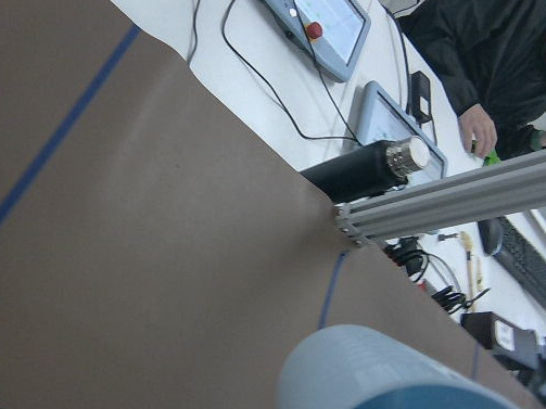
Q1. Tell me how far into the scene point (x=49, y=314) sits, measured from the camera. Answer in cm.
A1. 41.6

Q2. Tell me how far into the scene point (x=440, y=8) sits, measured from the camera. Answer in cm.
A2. 139.6

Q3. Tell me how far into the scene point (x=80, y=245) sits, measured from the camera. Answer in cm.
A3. 44.9

